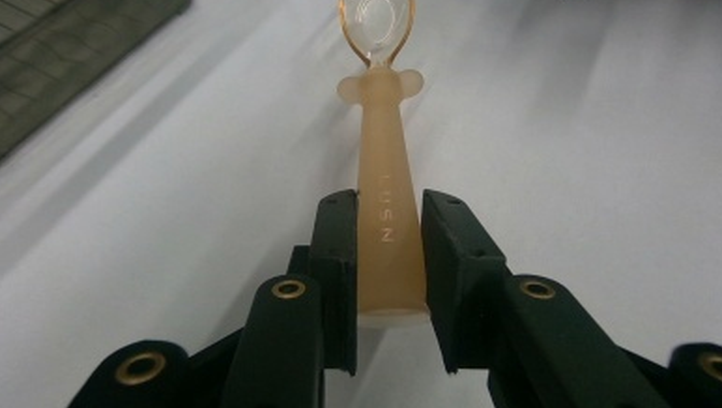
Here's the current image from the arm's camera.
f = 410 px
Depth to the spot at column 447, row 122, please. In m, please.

0.159 metres from the camera.

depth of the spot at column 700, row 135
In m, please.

Its depth is about 0.168 metres.

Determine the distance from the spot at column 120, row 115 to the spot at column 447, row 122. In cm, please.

Straight line: 12.3 centimetres.

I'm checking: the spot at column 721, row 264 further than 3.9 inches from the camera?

Yes.

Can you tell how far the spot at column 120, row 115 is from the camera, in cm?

About 14.6 centimetres from the camera.

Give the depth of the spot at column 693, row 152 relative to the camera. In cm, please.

Somewhere near 16.3 centimetres.

